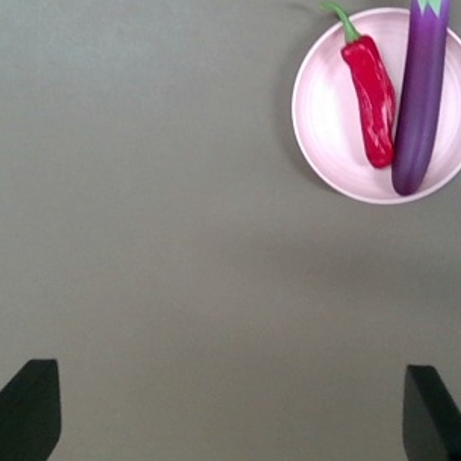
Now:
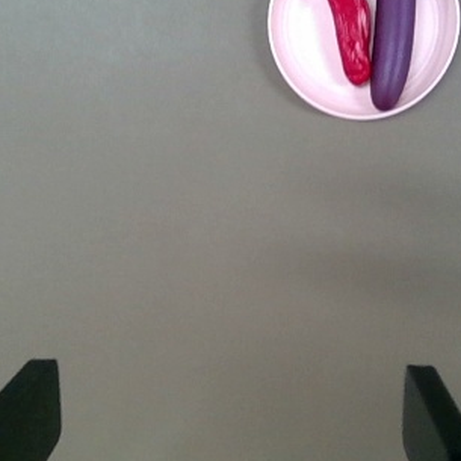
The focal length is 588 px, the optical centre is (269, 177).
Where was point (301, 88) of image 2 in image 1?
[321, 168]
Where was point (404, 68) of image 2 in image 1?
[426, 157]
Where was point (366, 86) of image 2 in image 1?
[387, 170]
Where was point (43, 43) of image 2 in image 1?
[58, 110]
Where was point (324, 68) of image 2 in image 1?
[345, 150]
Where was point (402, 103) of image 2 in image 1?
[423, 189]
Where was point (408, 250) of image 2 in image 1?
[420, 332]
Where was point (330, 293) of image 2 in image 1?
[339, 373]
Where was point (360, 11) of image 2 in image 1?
[386, 97]
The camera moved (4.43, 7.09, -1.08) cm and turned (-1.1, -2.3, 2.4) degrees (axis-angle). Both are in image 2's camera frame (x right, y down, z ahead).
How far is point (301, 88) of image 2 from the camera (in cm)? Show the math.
Same point in image 1: (321, 168)
Lens distortion: small
Corrected for the turn = (321, 168) rotated by (1.1, 2.3, -2.4) degrees = (344, 154)
Parallax in y = 154 - 88 = 66 px
Pixels from centre = 154 - 177 = -23 px
Depth = (focal length * move down - pixels from centre * move ahead) / parallax = (588 * 7.09 - (-23) * (-1.08)) / 66 = (4168.92 - 24.84) / 66 = 4144.08 / 66 = 62.8 cm
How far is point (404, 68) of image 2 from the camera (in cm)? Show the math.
Same point in image 1: (426, 157)
Lens distortion: small
Corrected for the turn = (426, 157) rotated by (1.1, 2.3, -2.4) degrees = (451, 138)
Parallax in y = 138 - 68 = 70 px
Pixels from centre = 138 - 177 = -39 px
Depth = (focal length * move down - pixels from centre * move ahead) / parallax = (588 * 7.09 - (-39) * (-1.08)) / 70 = (4168.92 - 42.12) / 70 = 4126.8 / 70 = 59.0 cm
